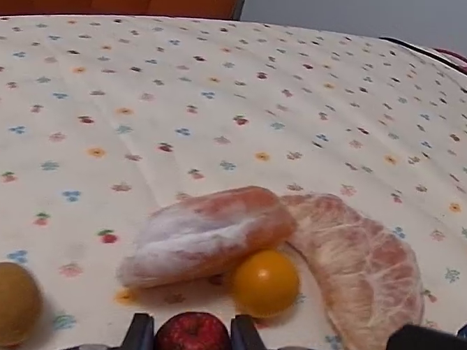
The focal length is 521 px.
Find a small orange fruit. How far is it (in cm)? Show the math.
Pixel: (265, 284)
Edges: (233, 302), (297, 269)
Apparent span = √((297 - 233)² + (302 - 269)²) = 72 px
Actual span ≈ 2.6 cm
Depth = focal length · actual span / apparent span = 521 · 2.6 / 72 = 18.8 cm
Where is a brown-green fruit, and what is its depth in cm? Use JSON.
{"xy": [5, 304], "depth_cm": 15.1}
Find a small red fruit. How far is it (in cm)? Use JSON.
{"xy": [194, 349], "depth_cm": 13.9}
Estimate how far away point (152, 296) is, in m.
0.189
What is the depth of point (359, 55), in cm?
44.3
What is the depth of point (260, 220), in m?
0.183
